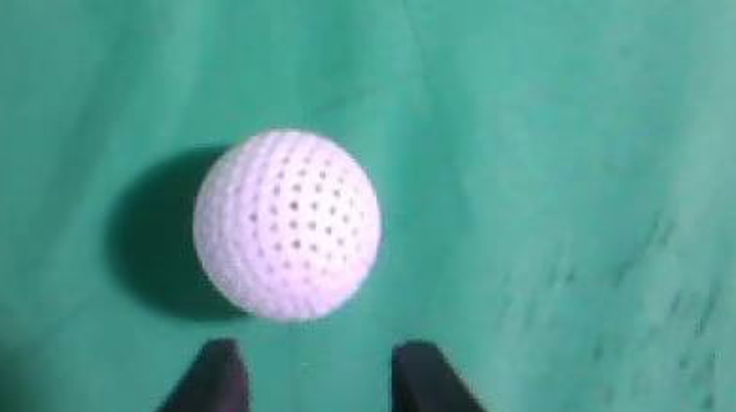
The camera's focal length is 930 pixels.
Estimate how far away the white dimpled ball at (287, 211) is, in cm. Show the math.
Actual size: about 4.1 cm
Endpoints: (287, 131), (287, 320)
Apparent size = 320 - 131 = 189 px
Depth = focal length * actual size / apparent size = 930 * 4.1 / 189 = 20.2 cm
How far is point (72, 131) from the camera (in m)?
0.23
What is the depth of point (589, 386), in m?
0.22
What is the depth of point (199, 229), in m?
0.20
